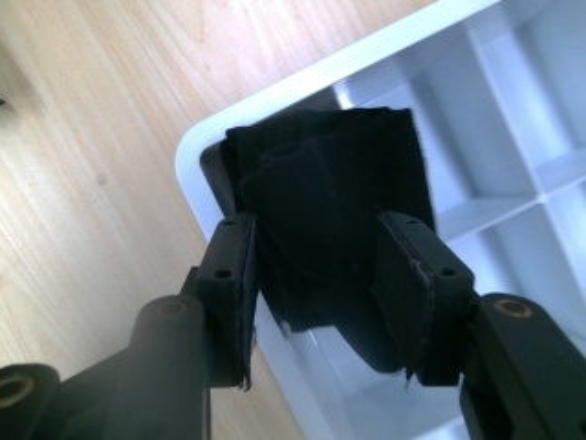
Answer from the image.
Prompt: Does point [242, 242] appear closer to the camera than point [264, 19] in this picture?
Response: Yes

Prompt: Does point [303, 422] appear closer to the camera than point [484, 334] in this picture?
Response: No

Prompt: Does point [231, 286] appear closer to the camera than point [553, 127] in this picture?
Response: Yes

Prompt: From the camera, how far is point [559, 125]? Round it. Reply in plain English.
Response: Somewhere near 8 inches.

Prompt: how far away is point [242, 242] from point [303, 422]
Round it. Reply in plain English.
Response: 4 inches or so.

